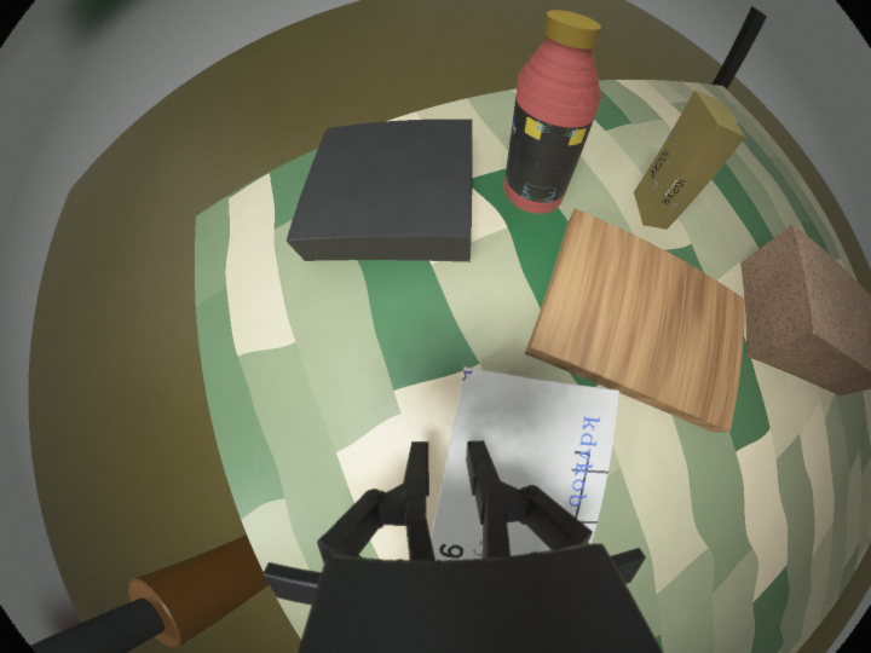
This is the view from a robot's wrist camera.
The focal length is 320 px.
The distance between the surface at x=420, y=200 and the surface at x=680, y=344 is 21.6 centimeters.
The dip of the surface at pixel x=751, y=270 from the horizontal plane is 90 deg.
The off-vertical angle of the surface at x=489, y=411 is 90 deg.
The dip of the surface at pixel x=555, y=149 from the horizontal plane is 90 deg.
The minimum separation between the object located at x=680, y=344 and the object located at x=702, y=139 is 3.5 centimeters.
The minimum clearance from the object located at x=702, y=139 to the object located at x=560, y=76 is 7.5 centimeters.
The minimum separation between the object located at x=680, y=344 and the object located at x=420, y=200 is 6.1 centimeters.
